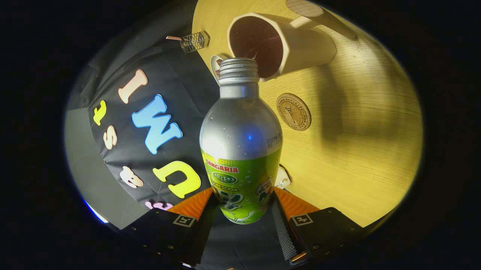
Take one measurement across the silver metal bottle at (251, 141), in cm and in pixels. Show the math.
True span ≈ 5.9 cm
Edges: (200, 133), (281, 147)
Span in the image = sqrt((281 - 200)^2 + (147 - 133)^2) = 82 px
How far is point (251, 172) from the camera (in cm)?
8.1
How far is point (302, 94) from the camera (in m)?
0.185
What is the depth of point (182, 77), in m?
0.589
